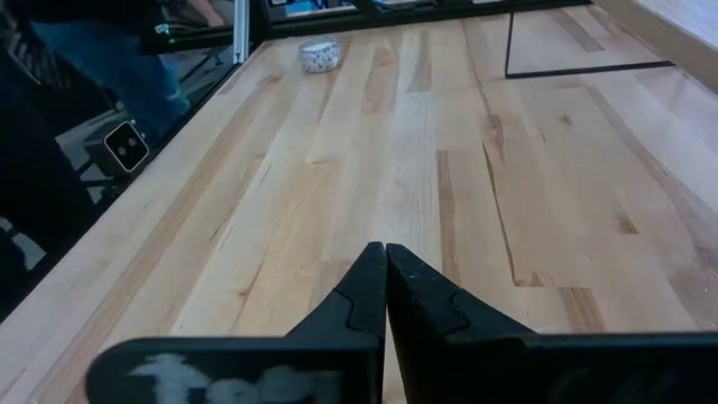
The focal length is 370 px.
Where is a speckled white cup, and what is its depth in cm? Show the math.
Pixel: (320, 51)
Edge pixels: (300, 54), (340, 54)
Size in pixels = 340 - 300 = 40 px
Actual size ~ 6.0 cm
Depth = focal length * actual size / size in pixels = 370 * 6.0 / 40 = 55.5 cm
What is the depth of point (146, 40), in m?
0.76
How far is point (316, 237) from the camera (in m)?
0.29
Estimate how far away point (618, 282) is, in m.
0.22
